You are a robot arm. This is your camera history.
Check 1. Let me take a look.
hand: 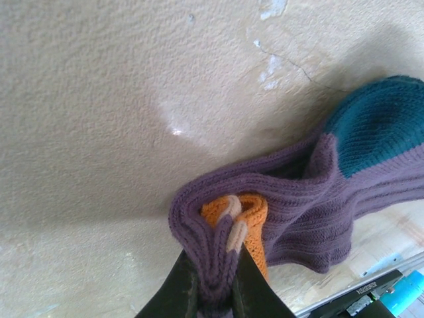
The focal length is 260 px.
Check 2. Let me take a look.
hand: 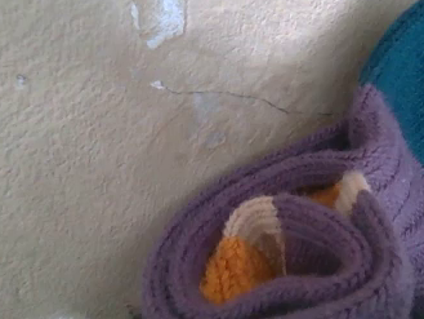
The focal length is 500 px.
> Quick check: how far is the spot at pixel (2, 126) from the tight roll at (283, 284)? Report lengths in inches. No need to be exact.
2 inches
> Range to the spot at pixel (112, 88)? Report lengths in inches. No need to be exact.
3 inches
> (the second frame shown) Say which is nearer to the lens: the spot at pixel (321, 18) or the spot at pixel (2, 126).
the spot at pixel (2, 126)
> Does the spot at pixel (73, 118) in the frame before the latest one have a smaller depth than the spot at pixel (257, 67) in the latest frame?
yes
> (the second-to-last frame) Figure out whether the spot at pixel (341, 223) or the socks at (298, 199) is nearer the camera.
the socks at (298, 199)
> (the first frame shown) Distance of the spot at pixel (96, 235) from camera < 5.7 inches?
yes
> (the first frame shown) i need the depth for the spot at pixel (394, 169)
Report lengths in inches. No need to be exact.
5 inches
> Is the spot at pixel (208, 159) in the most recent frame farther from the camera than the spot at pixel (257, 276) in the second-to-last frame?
yes
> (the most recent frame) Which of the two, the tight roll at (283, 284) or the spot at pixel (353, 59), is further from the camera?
the spot at pixel (353, 59)
